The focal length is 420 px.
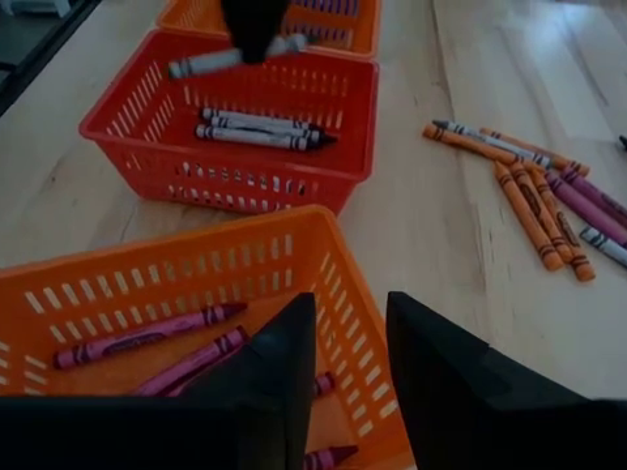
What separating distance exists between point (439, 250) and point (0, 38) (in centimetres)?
226.5

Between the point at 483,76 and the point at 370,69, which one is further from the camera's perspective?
the point at 483,76

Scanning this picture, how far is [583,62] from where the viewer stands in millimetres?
424

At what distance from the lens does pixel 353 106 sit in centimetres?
29.6

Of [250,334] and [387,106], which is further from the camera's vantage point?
[387,106]

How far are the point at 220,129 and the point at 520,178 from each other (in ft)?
0.70

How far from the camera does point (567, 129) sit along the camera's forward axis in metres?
0.35

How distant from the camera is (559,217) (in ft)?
0.92

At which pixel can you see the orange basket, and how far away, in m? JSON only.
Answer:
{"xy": [42, 313], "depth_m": 0.182}

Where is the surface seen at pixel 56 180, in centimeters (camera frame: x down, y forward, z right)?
(-3.4, 26.5, -16.2)

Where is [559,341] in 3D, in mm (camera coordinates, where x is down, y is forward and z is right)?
(58, 232, 134)

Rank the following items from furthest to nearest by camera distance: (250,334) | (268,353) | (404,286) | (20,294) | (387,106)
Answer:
(387,106), (404,286), (250,334), (20,294), (268,353)

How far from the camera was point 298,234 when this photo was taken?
0.20 m

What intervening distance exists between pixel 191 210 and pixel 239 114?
0.09 m

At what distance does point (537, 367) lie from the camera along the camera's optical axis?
221mm

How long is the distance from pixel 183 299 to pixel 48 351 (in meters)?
0.06

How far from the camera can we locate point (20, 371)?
0.577 feet

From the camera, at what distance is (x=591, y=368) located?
22.4 cm
